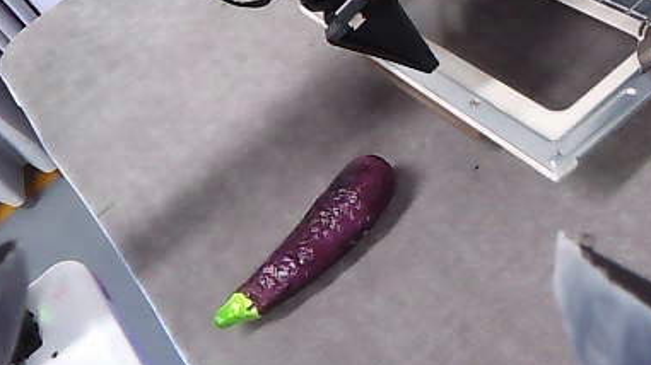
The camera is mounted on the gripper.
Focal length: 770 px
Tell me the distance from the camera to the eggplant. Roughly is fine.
~56 cm
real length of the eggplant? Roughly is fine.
~15 cm
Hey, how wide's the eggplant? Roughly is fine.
~4 cm
